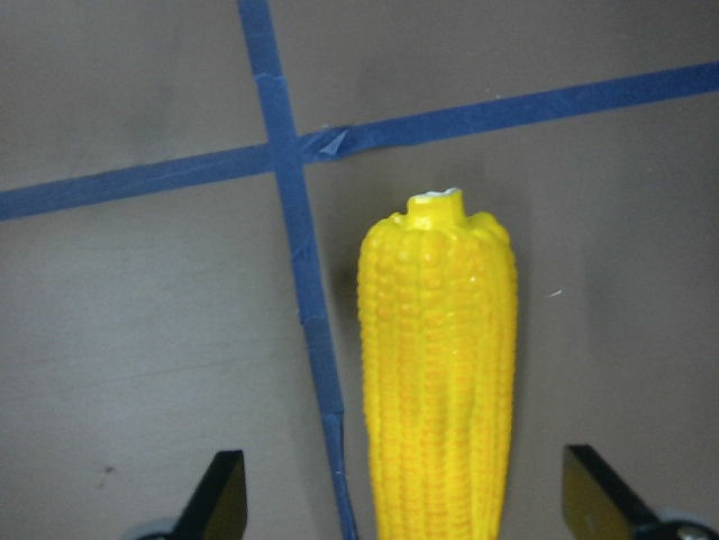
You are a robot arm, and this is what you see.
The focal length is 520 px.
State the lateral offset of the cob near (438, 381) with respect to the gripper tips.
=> 0.4in to the right
